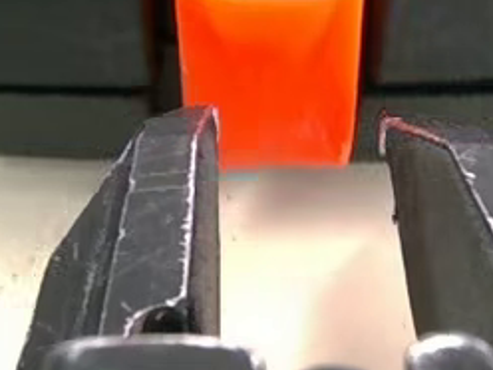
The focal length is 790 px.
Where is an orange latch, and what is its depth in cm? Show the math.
Position in the image: (267, 54)
Endpoints: (177, 61), (362, 61)
Size in pixels = 362 - 177 = 185 px
True size ≈ 2.5 cm
Distance = focal length × true size / size in pixels = 790 × 2.5 / 185 = 10.7 cm
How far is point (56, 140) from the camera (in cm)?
14.3
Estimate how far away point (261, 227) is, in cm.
14.2
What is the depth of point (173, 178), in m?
0.074
